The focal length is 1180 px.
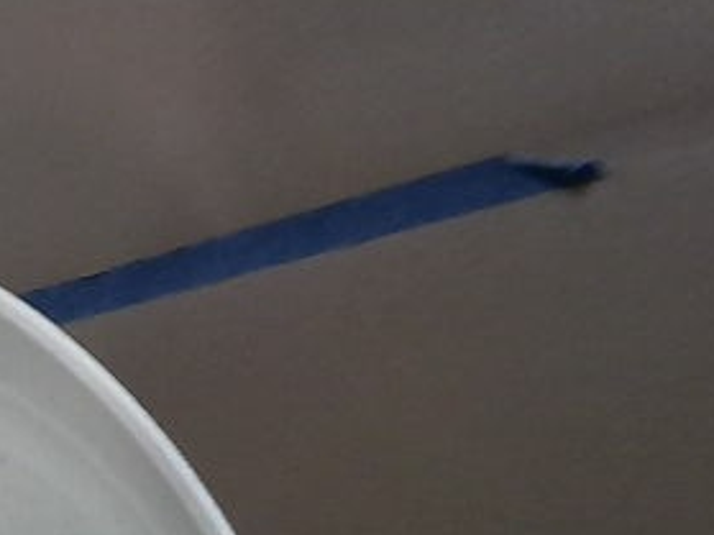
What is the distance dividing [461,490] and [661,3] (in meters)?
0.103

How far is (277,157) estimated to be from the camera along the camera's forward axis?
0.260m

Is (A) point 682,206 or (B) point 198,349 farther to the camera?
(B) point 198,349

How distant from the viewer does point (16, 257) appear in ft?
0.920

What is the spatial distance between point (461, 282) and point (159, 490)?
90mm

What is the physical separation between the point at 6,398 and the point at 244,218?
0.087 metres

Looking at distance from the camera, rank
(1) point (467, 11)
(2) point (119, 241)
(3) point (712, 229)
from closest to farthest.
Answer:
(3) point (712, 229)
(1) point (467, 11)
(2) point (119, 241)

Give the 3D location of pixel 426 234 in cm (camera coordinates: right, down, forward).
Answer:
(1.4, -0.7, 24.8)

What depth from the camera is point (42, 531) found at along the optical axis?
185 mm

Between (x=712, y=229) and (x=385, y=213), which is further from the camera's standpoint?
(x=385, y=213)

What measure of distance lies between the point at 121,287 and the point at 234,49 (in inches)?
2.36

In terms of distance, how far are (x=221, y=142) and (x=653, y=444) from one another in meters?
0.112

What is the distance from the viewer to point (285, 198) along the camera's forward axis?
0.848 feet

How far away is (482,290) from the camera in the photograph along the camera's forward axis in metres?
0.242

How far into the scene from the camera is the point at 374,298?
250 mm

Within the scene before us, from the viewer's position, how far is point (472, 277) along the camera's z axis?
0.243 m

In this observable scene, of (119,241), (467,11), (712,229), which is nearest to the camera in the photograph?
(712,229)

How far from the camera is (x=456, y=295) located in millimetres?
244

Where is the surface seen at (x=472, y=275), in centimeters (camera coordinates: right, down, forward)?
(2.3, 0.2, 24.3)

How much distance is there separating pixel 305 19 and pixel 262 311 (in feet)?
0.212

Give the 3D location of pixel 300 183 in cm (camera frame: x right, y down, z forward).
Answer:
(-1.2, -1.8, 25.8)

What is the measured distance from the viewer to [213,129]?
266 mm
